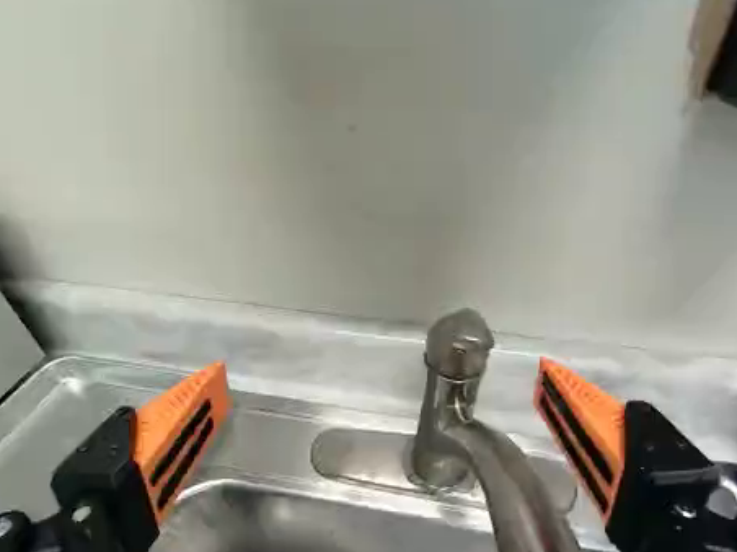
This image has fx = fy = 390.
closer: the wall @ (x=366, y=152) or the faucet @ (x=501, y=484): The faucet
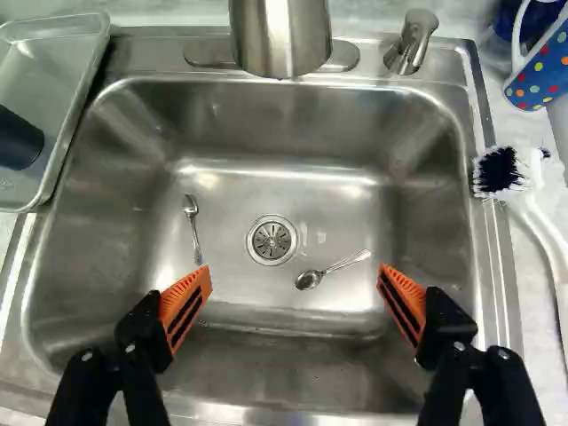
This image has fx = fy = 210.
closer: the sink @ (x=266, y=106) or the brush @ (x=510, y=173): The brush
